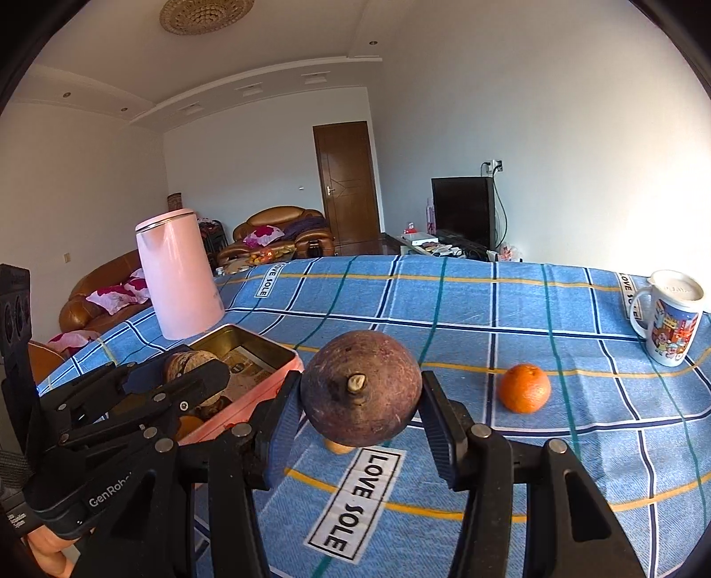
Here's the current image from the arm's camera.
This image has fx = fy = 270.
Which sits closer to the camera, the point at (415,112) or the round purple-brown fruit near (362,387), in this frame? The round purple-brown fruit near (362,387)
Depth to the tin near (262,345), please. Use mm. ~293mm
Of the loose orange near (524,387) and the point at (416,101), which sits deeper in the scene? The point at (416,101)
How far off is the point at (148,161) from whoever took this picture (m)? ~2.829m
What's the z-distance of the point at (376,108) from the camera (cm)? ~331.7cm
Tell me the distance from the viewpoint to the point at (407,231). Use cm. ~241.8cm
